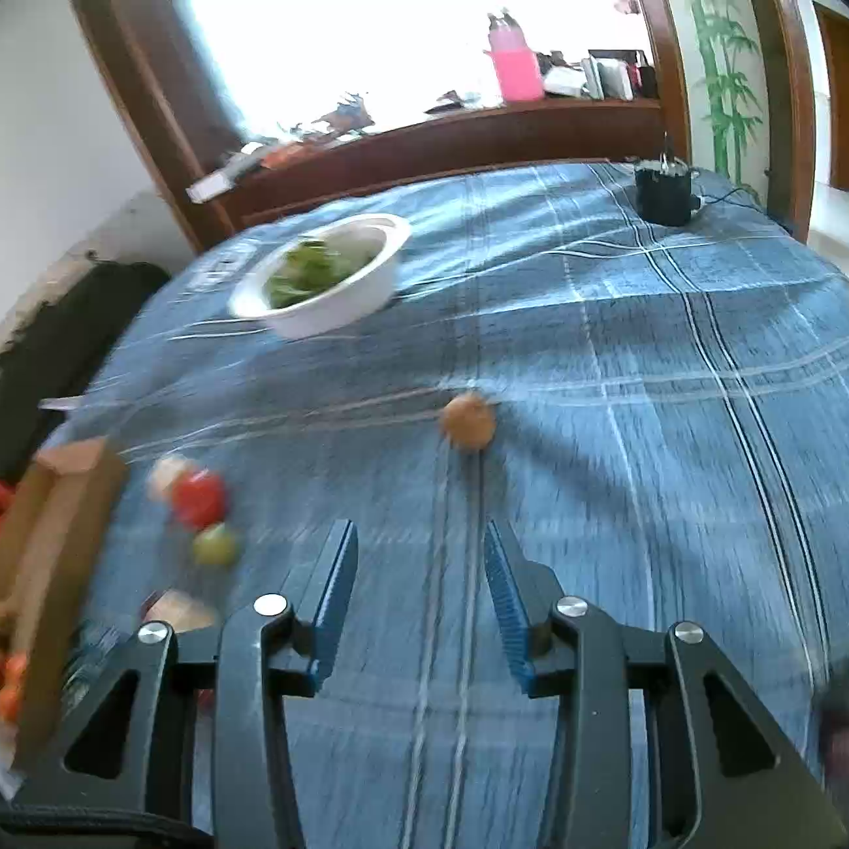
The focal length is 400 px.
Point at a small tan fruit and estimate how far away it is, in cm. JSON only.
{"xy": [468, 422], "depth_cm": 18.5}
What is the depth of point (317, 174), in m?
0.713
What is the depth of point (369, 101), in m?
0.628
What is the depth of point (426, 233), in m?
0.368
